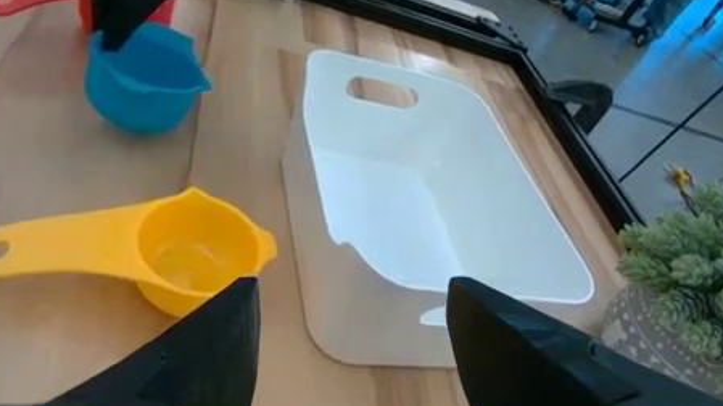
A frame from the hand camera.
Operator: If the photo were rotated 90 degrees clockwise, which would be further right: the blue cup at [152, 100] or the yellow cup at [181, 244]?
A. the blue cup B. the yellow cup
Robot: A.
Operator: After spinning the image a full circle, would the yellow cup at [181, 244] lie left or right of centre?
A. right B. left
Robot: B.
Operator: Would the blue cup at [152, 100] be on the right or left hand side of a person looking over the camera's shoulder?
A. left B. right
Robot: A.
